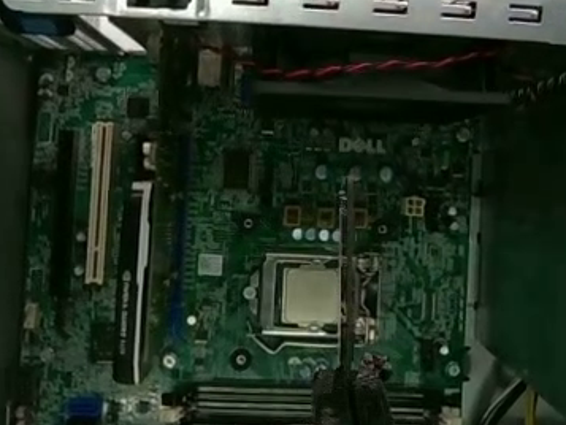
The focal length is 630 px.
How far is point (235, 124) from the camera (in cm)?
35.1
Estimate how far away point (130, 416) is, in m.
0.340
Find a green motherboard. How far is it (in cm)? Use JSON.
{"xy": [227, 194], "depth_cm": 35.0}
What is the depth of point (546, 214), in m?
0.276
